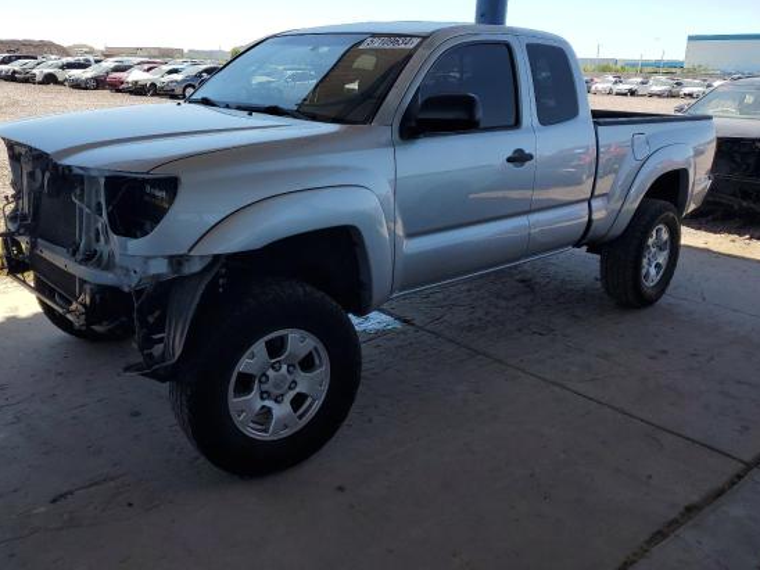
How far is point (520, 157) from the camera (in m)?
3.922
